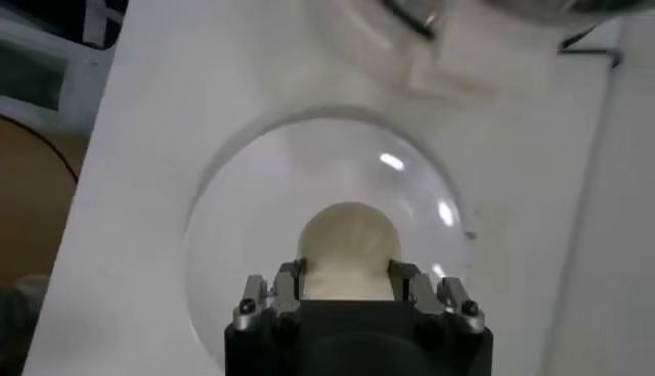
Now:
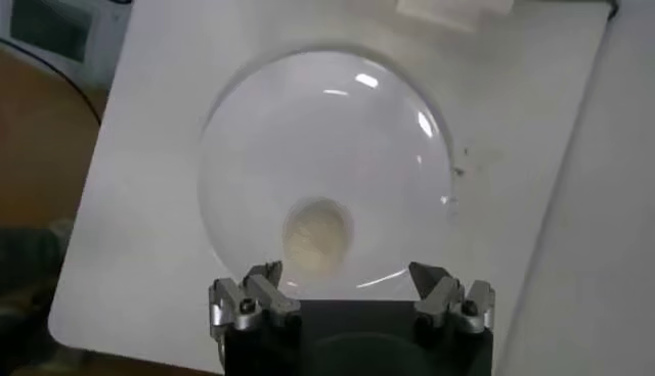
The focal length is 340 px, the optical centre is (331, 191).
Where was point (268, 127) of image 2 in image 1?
[268, 201]
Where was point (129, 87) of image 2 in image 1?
[110, 164]
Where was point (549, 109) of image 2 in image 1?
[558, 166]
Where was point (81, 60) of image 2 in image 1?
[55, 108]
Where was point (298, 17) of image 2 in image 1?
[296, 81]
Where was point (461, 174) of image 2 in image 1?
[473, 237]
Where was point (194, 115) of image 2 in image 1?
[185, 192]
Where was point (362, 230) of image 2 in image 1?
hidden
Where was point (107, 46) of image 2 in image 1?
[84, 92]
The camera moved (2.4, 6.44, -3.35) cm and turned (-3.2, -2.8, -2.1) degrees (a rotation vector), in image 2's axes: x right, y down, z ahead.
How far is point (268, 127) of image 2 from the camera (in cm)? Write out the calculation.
Same point in image 1: (268, 201)
Lens distortion: small
With the camera's turn undone = (268, 201) rotated by (3.2, 2.8, 2.1) degrees = (285, 180)
Parallax in y = 180 − 127 = 53 px
Pixels from centre = 180 − 191 = -11 px
Depth = (focal length × move down − pixels from centre × move ahead) ÷ parallax = (340 × 6.44 − (-11) × (-3.35)) ÷ 53 = (2189.6 − 36.85) ÷ 53 = 2152.75 ÷ 53 = 40.6 cm
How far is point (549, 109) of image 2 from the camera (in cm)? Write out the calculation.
Same point in image 1: (558, 166)
Lens distortion: small
With the camera's turn undone = (558, 166) rotated by (3.2, 2.8, 2.1) degrees = (585, 155)
Parallax in y = 155 − 109 = 46 px
Pixels from centre = 155 − 191 = -36 px
Depth = (focal length × move down − pixels from centre × move ahead) ÷ parallax = (340 × 6.44 − (-36) × (-3.35)) ÷ 46 = (2189.6 − 120.6) ÷ 46 = 2069 ÷ 46 = 45.0 cm
